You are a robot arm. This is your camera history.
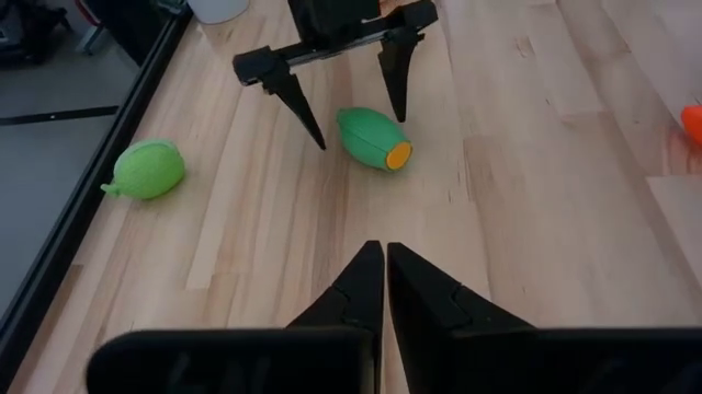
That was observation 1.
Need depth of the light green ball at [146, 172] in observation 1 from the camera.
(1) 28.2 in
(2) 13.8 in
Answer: 2
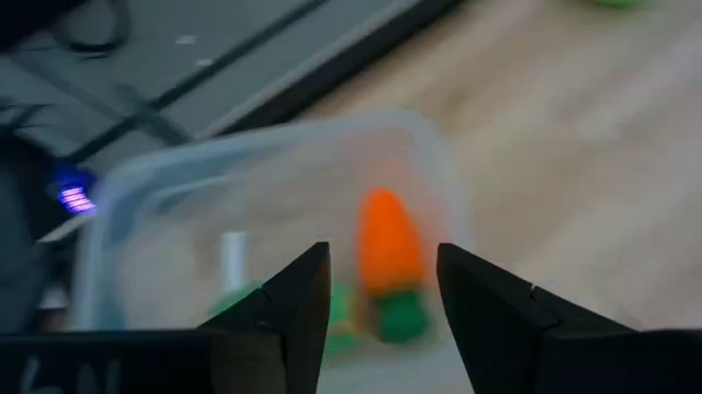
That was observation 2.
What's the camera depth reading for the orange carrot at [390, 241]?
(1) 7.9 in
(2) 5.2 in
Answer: 1
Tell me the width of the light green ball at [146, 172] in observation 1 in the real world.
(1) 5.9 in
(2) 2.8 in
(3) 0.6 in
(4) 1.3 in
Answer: 2
